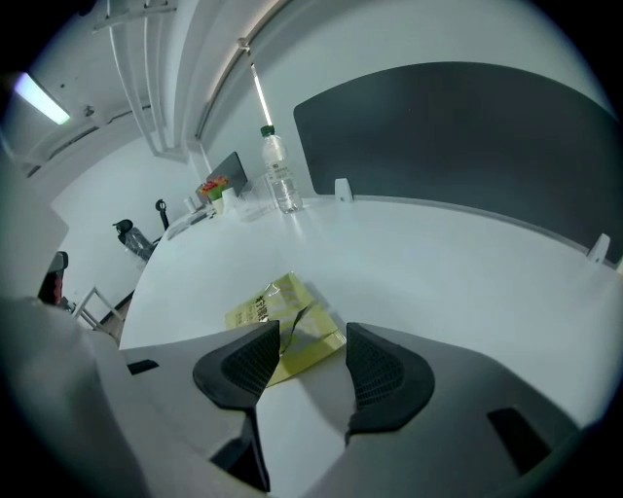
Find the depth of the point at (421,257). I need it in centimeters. Somewhere near 13.9 centimeters.
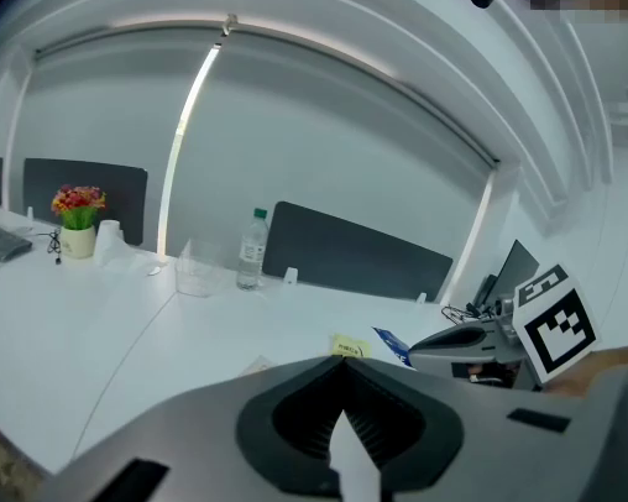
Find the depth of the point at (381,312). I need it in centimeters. Somewhere near 57.5 centimeters.
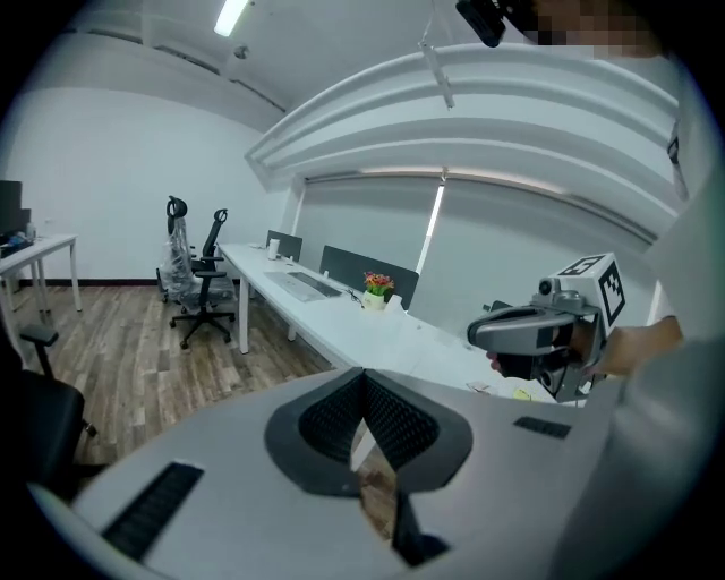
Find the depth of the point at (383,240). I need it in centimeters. Somewhere near 138.8 centimeters.
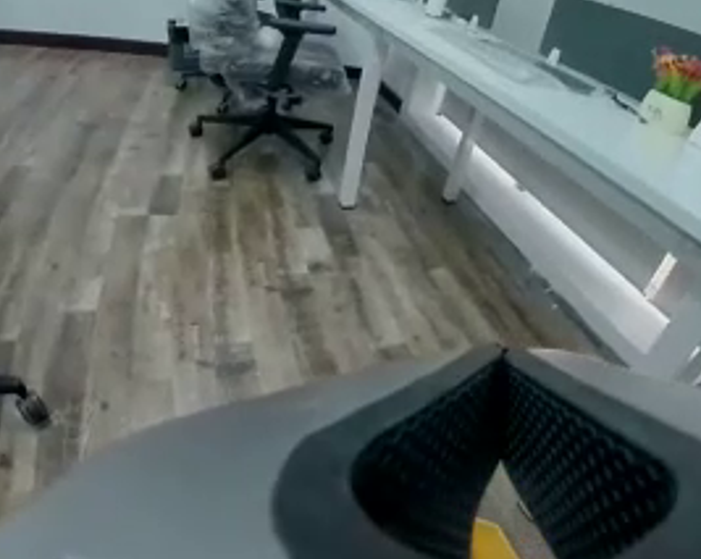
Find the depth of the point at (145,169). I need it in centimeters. Somewhere near 155.9 centimeters.
